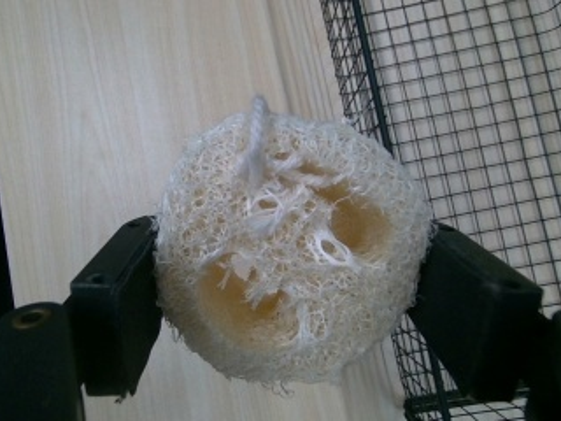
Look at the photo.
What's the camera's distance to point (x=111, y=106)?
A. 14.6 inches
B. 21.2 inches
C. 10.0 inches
C. 10.0 inches
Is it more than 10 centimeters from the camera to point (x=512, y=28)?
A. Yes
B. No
A. Yes
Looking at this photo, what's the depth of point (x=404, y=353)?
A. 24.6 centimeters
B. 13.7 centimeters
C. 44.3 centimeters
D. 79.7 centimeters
A. 24.6 centimeters
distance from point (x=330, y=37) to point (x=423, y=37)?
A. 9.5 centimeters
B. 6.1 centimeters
B. 6.1 centimeters
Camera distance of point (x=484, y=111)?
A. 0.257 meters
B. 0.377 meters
A. 0.257 meters
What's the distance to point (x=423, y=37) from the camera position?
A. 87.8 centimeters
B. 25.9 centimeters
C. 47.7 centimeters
B. 25.9 centimeters
